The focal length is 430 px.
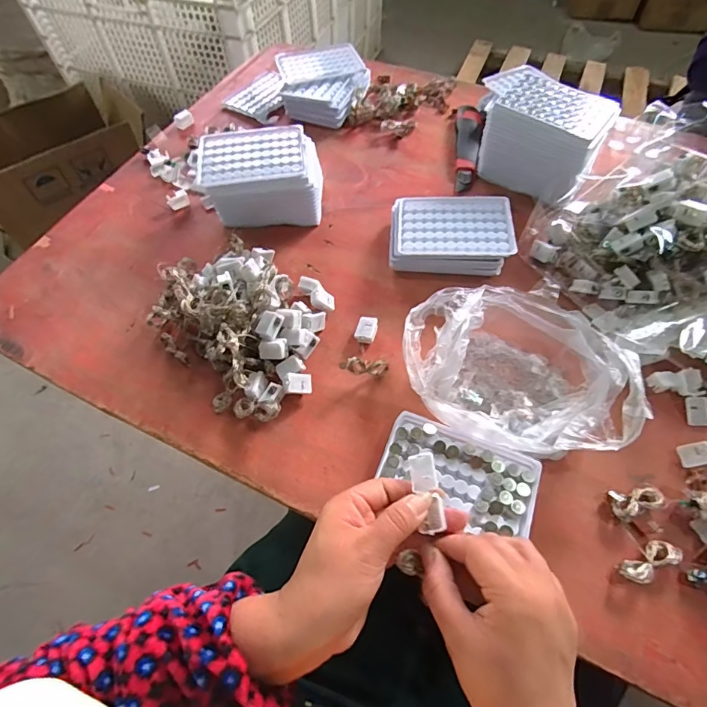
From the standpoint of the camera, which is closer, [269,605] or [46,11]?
[269,605]

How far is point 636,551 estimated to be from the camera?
35.6cm

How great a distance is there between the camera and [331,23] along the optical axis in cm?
129.8

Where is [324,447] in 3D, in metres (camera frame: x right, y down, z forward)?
(-0.027, 0.089, 0.407)

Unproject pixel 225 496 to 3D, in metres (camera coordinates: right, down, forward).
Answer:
(-0.267, 0.300, 0.899)

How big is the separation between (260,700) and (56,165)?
1192 mm

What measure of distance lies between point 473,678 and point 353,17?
1749mm

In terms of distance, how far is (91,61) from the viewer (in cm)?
125.4

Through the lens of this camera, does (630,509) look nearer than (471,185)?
Yes

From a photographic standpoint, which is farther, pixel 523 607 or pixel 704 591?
pixel 704 591

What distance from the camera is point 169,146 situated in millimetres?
656

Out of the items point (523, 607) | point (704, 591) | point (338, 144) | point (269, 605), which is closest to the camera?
point (523, 607)

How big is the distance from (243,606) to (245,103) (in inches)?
27.71

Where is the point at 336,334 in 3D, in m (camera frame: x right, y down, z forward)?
(-0.018, -0.021, 0.471)

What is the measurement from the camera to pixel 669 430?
0.415 m

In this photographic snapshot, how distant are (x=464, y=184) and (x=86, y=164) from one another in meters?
0.948

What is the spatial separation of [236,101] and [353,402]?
1.834 ft

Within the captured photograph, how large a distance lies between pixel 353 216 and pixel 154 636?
48.0 cm

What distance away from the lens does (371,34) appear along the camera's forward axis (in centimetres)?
163.4

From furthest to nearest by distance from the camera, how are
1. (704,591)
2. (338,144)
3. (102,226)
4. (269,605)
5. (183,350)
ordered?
1. (338,144)
2. (102,226)
3. (183,350)
4. (704,591)
5. (269,605)

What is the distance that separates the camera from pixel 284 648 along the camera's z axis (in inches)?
10.11

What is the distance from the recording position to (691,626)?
1.090 ft

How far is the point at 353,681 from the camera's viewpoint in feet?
1.230
